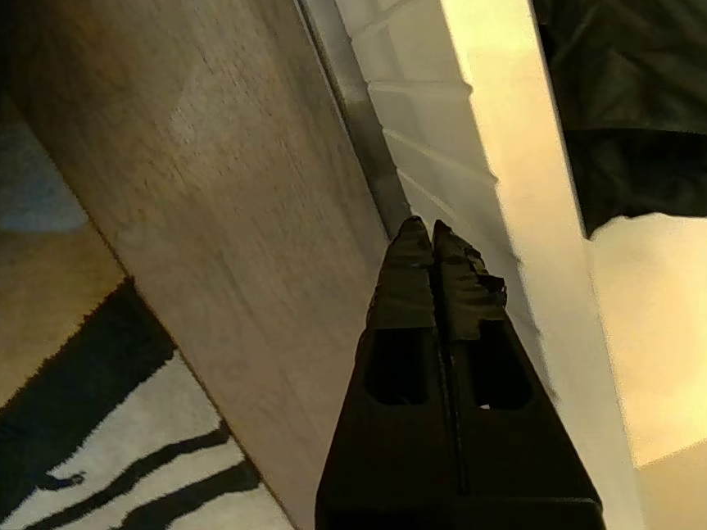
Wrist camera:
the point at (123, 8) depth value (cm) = 46.5
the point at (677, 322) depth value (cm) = 28.2
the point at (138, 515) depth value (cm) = 61.6
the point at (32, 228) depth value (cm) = 50.7
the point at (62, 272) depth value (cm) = 52.3
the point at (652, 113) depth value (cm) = 15.5
